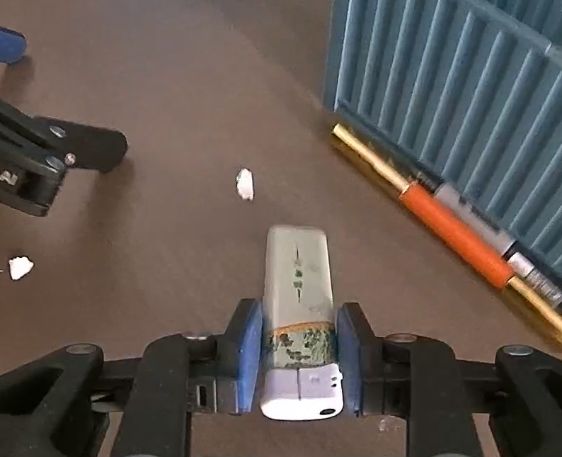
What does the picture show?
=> A robot gripper with blue fingertips is at a pale oblong object on a brown surface, with an orange and gold stick, a dark pen-like item and a ridged blue-grey object nearby.
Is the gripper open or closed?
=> The gripper is closed around a pale, oblong object.
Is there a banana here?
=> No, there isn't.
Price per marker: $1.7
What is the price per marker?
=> $1.7
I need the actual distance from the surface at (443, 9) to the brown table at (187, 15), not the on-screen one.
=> About 17.7 centimeters
